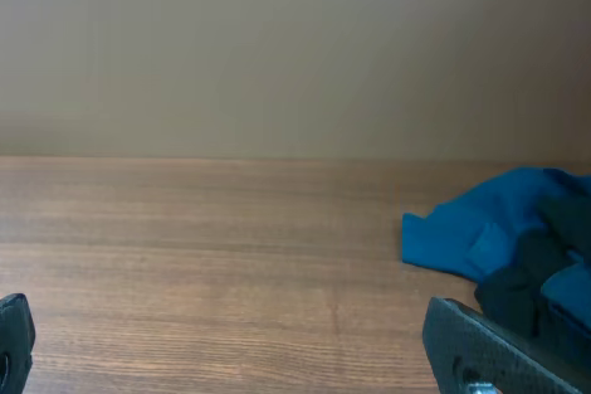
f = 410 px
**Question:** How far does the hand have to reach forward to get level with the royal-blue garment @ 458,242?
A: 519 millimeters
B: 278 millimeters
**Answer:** B

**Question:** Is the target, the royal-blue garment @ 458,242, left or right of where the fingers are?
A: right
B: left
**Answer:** A

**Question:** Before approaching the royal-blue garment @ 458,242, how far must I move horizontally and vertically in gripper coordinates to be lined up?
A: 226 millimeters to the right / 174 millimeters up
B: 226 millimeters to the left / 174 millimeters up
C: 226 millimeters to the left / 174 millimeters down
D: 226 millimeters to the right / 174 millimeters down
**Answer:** D

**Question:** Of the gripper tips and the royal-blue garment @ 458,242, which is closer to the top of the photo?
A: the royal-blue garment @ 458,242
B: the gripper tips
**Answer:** A

